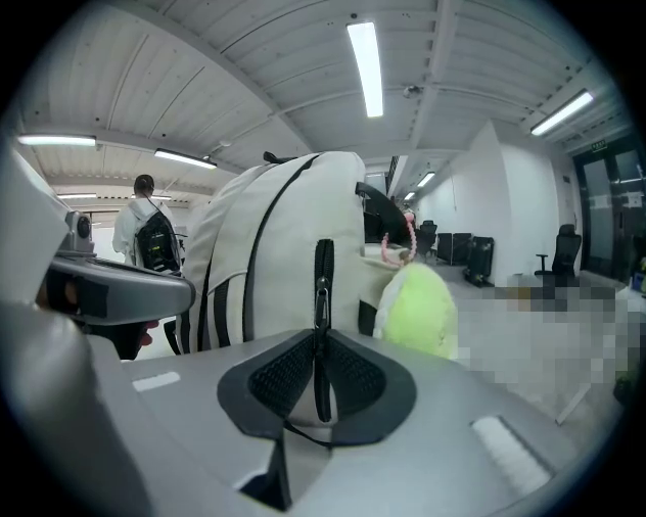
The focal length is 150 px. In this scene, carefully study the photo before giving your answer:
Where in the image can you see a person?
(139, 226)

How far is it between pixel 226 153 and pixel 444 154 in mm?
4638

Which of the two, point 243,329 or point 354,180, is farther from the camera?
point 354,180

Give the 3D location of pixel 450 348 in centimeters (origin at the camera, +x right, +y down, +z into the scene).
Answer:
(9.2, 6.6, 8.4)

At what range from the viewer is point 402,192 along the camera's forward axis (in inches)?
171.52

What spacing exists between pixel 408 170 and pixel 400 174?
29.1 centimetres

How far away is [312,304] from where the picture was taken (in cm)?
12.0

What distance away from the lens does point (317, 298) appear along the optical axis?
117 mm

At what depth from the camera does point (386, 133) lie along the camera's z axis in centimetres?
225.6

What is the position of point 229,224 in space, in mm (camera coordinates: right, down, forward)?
(-107, -39, 159)

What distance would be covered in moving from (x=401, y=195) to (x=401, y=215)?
17.391 feet

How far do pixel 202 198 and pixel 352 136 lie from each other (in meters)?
4.644

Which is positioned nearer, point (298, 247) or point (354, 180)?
point (298, 247)

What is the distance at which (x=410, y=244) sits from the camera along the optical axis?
14.1 cm

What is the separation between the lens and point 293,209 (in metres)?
0.145

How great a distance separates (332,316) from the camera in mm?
117

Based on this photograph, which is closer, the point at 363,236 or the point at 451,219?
the point at 363,236

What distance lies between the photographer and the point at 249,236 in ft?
0.455
